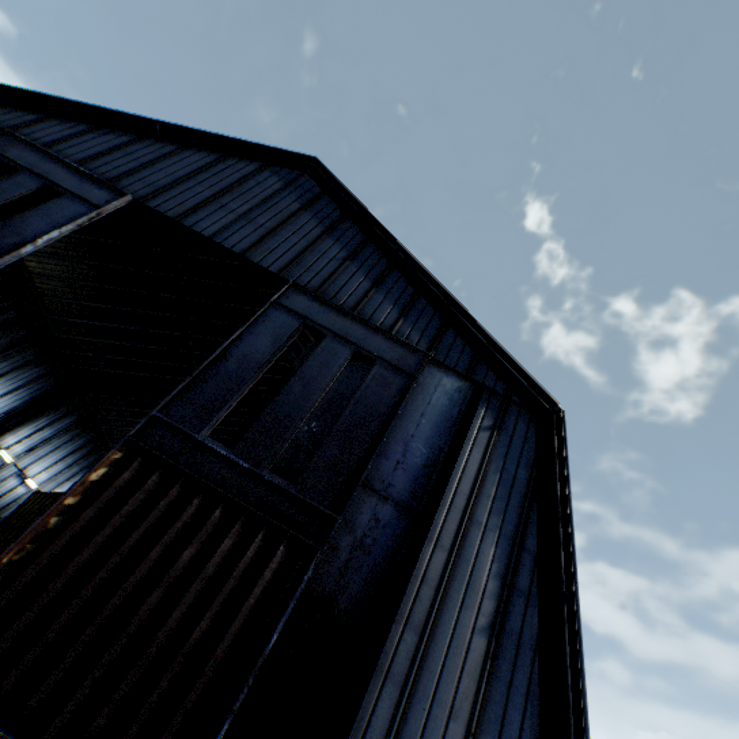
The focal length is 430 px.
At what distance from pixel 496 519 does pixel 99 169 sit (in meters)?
15.8

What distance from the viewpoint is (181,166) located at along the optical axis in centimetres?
1539

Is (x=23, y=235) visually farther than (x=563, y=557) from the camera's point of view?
Yes

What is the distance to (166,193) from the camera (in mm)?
14317

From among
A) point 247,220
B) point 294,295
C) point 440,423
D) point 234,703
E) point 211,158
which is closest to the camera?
point 234,703

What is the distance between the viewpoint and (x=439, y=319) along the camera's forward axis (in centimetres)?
1364

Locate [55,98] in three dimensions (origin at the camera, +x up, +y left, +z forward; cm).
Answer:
(928, 1076, 1550)

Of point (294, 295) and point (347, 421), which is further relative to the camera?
point (294, 295)

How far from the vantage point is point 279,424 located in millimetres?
9953

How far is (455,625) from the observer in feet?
27.3

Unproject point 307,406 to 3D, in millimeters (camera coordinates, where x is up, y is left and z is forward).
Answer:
(-903, 1455, 10403)

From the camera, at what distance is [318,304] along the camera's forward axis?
1258cm

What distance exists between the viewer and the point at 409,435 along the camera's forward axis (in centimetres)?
1074

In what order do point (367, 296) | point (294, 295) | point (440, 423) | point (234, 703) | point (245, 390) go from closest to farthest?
point (234, 703), point (245, 390), point (440, 423), point (294, 295), point (367, 296)

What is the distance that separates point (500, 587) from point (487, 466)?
2.79m

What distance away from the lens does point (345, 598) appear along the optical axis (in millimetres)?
8186

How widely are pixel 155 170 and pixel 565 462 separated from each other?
51.3ft

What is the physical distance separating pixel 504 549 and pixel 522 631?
5.19 feet

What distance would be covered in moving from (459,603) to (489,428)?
4.48m

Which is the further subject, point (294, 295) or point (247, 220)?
point (247, 220)

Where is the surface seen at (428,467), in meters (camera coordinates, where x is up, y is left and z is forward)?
(-2.37, -1.43, 10.31)

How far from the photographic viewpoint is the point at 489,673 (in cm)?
795

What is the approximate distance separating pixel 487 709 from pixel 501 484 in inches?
179
